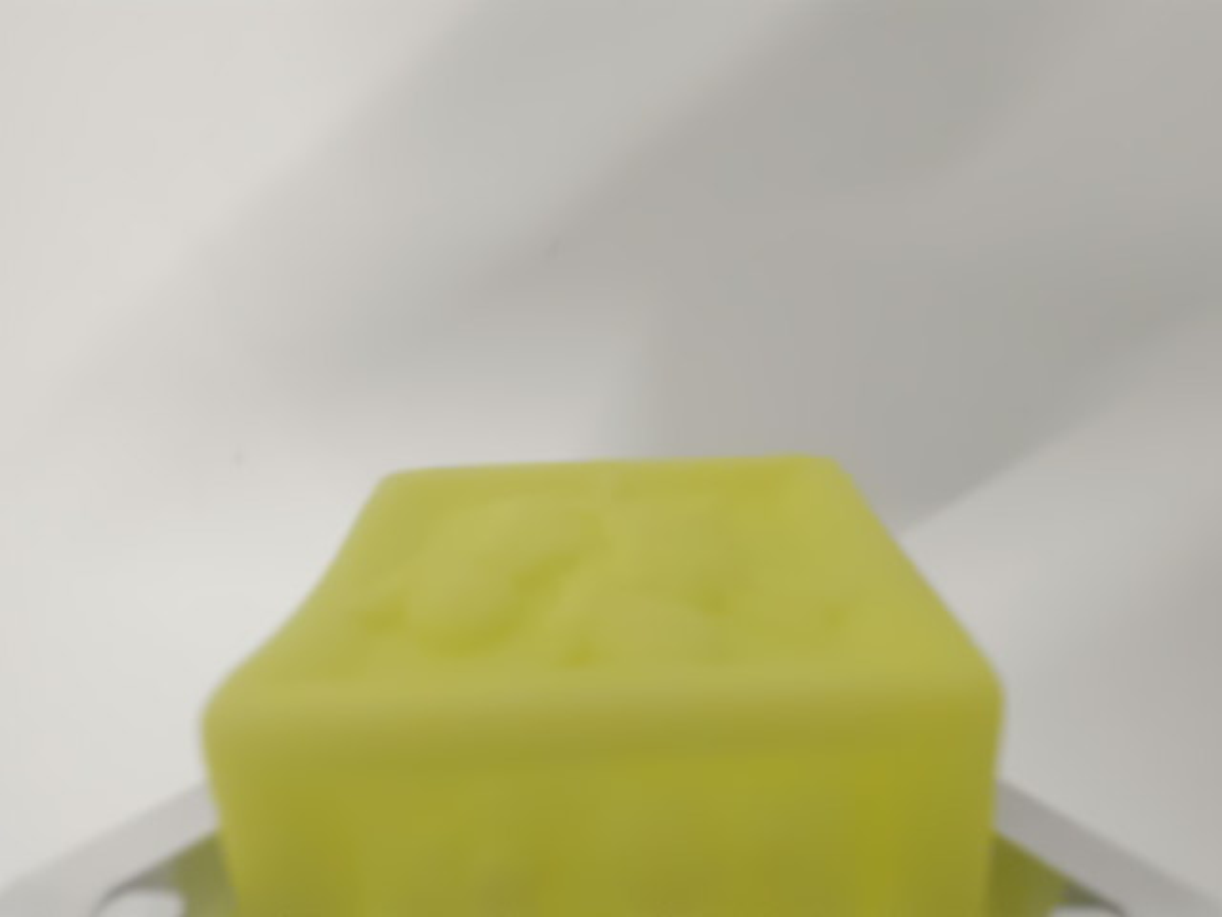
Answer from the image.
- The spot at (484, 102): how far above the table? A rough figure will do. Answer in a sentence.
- It's 0mm up.
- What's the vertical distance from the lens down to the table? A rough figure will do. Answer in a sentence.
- The camera is at 172mm.
